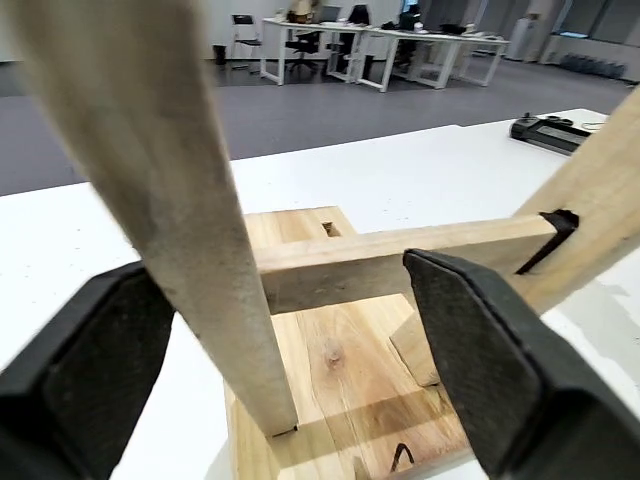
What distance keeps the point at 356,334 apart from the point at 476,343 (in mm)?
162

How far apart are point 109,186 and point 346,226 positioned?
0.964ft

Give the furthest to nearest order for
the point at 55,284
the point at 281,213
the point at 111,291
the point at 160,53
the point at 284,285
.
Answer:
1. the point at 281,213
2. the point at 55,284
3. the point at 284,285
4. the point at 111,291
5. the point at 160,53

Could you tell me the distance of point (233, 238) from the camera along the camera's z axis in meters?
0.06

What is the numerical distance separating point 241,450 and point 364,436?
6.7 cm

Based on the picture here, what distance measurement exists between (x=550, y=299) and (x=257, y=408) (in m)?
0.15

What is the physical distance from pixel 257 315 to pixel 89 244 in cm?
27.9

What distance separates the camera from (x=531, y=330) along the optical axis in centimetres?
6.0

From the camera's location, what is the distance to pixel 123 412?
0.07 m

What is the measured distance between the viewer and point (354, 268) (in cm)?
10.8

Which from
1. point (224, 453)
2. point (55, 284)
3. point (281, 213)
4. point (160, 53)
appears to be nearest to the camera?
point (160, 53)

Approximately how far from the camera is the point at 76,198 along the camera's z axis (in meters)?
0.34

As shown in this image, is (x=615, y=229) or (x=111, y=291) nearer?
(x=111, y=291)

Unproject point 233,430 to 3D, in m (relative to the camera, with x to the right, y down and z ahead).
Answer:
(-0.044, 0.098, 0.165)

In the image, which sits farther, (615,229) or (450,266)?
(615,229)

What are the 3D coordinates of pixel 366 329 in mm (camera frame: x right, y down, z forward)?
(38, 59, 226)

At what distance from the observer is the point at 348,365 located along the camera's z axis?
20.3 centimetres

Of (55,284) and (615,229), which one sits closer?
(615,229)

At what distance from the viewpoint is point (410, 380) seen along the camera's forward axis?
198 mm

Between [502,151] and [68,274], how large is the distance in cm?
74.5

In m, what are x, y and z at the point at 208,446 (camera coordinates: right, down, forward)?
(-0.058, 0.107, 0.166)

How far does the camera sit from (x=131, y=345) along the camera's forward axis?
0.07 m

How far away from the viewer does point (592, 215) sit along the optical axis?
0.424 feet
